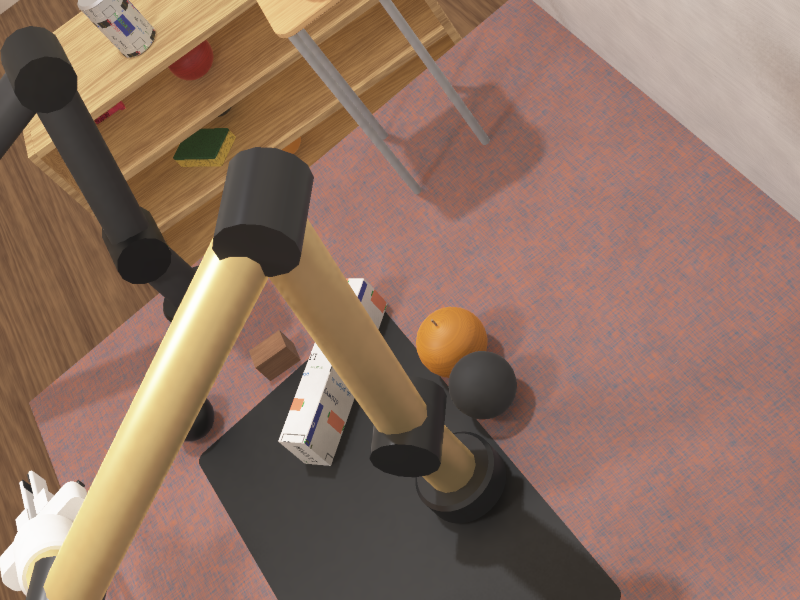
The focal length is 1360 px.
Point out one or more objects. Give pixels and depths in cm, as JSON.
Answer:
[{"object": "block", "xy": [274, 355], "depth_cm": 150.0}]

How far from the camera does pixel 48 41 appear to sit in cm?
136.1

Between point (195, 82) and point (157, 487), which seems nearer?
point (157, 487)

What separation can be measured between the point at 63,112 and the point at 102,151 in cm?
7.0

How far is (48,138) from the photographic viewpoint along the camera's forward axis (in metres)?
2.197

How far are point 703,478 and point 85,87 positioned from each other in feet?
4.548

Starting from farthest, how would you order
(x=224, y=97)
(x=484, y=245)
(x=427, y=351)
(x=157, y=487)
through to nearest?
(x=224, y=97) → (x=484, y=245) → (x=427, y=351) → (x=157, y=487)

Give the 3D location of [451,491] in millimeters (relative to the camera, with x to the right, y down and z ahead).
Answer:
(48, 179, 1276)

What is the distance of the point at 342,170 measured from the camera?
1658 millimetres

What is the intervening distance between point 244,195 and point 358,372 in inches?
8.66

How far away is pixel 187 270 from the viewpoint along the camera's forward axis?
158.5 centimetres

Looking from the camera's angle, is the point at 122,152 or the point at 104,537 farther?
the point at 122,152

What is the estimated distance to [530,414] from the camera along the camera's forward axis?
4.346ft

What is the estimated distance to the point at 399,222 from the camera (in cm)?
156.0

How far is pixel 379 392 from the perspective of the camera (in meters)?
1.138

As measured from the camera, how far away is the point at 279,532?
139.9 cm

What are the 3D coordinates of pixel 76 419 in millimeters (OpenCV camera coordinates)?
(-392, 145, 1652)

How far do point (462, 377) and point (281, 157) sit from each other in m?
0.404
